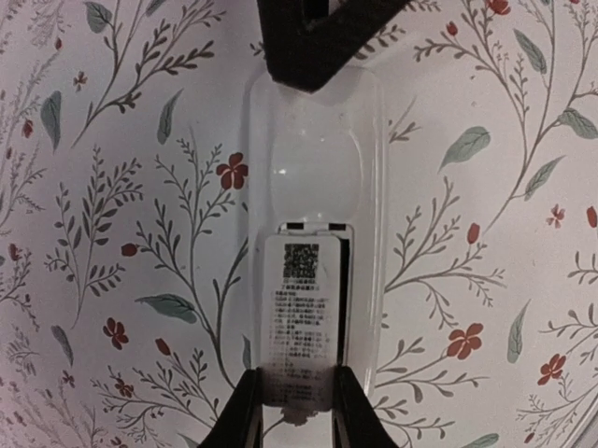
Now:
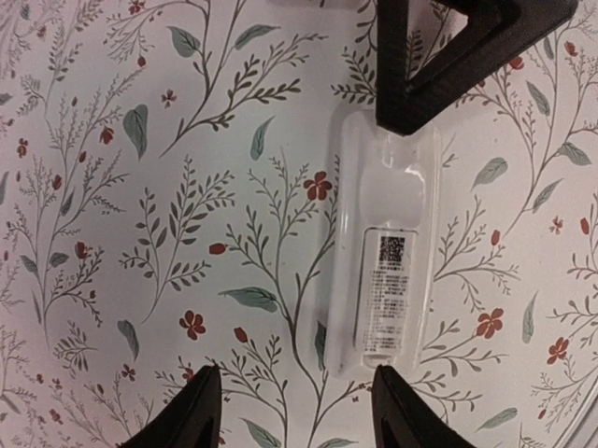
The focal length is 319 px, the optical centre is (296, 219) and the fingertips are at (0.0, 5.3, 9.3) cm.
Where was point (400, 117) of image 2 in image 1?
[298, 64]
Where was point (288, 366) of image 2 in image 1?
[216, 383]
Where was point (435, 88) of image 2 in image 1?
[343, 18]
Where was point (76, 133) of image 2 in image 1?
[3, 128]
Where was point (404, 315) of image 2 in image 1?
[323, 352]
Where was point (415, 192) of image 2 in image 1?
[346, 174]
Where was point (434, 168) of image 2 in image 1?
[374, 139]
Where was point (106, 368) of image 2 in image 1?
[50, 373]
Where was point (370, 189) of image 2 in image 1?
[282, 171]
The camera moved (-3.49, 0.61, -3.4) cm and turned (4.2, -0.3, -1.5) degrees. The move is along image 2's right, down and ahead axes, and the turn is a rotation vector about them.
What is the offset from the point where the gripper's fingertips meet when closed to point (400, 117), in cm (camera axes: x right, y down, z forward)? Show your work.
Match in image 1: (298, 64)
Lens distortion: noticeable, but triangulation still works here
Corrected for the turn = (298, 64) rotated by (-4.2, 0.3, 1.5) degrees = (303, 92)
Shift in x = 303 - 400 = -97 px
Pixels from centre = 303 - 296 = 7 px
Depth = (focal length * move right - pixels from centre * move ahead) / shift = (319 * (-3.49) - 7 * (-3.4)) / (-97) = (-1113.31 - (-23.8)) / (-97) = -1089.51 / (-97) = 11.2 cm
Right of the camera: about 3.9 cm
Down from the camera: about -3.9 cm
From the fingertips = (right, down, depth) - fingertips = (3.9, -3.9, 11.2) - (0.0, 5.3, 9.3) = (3.9, -9.2, 1.9) cm
Between the fingers? no
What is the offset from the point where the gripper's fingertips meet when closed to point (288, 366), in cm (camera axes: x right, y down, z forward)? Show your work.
Match in image 1: (216, 383)
Lens distortion: too large to triangulate
Depth: about 16.4 cm
Right of the camera: about -0.5 cm
Down from the camera: about 8.1 cm
From the fingertips = (right, down, depth) - fingertips = (-0.5, 8.1, 16.4) - (0.0, 5.3, 9.3) = (-0.5, 2.8, 7.1) cm
Between the fingers? no
